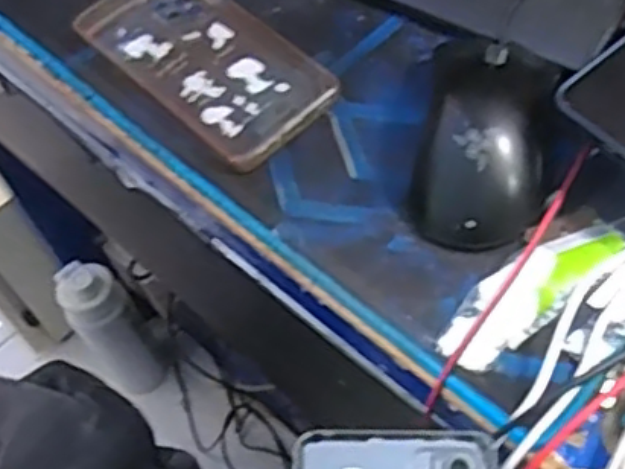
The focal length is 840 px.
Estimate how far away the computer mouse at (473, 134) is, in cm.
42.5
